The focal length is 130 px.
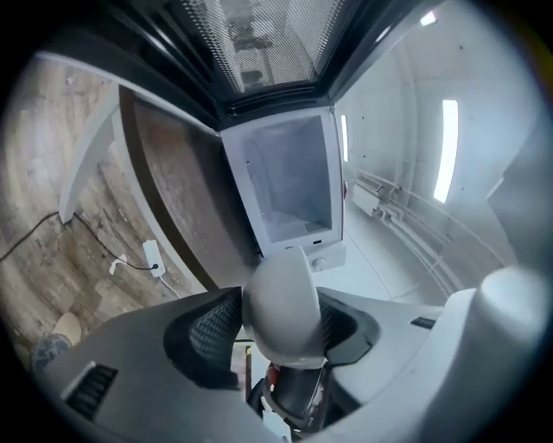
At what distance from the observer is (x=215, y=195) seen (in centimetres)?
21.0

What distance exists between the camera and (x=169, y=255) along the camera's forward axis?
0.528 feet

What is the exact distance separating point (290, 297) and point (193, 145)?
22.4cm

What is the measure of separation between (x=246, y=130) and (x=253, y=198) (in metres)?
0.15

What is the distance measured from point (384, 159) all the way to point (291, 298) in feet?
12.49

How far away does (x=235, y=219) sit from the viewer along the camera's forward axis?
27.2 centimetres

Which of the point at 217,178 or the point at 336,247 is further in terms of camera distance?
the point at 336,247

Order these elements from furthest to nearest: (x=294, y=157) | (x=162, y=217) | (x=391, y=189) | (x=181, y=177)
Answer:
1. (x=391, y=189)
2. (x=294, y=157)
3. (x=181, y=177)
4. (x=162, y=217)

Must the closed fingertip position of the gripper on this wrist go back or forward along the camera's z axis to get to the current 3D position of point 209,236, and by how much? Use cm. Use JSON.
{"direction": "forward", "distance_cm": 6.3}

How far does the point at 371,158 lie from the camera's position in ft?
9.39

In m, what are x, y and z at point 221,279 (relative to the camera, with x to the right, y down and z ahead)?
(-0.080, 0.086, 0.175)

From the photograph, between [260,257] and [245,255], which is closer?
[245,255]

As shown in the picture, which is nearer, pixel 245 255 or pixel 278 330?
pixel 278 330

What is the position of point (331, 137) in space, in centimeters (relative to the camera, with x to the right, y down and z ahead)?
(11.4, -17.4, 23.3)

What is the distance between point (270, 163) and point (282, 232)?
29.1 cm

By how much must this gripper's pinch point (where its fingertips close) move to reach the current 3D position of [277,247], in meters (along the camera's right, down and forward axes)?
(-0.004, 0.022, 0.248)

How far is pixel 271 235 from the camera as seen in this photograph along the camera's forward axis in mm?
359

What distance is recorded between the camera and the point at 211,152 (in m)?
0.21

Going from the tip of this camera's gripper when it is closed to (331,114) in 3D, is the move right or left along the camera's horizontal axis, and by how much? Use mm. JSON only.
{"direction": "right", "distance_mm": 104}

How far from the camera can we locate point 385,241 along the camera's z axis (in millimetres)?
2200

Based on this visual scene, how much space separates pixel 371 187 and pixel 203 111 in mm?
3295

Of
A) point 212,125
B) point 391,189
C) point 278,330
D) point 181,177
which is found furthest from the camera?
point 391,189

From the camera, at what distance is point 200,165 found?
17.8 centimetres

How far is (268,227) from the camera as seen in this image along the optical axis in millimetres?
346

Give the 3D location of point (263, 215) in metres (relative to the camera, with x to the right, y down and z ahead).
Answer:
(-0.033, -0.012, 0.330)

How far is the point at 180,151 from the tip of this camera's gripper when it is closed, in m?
0.19

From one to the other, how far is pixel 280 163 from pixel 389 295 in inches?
91.31
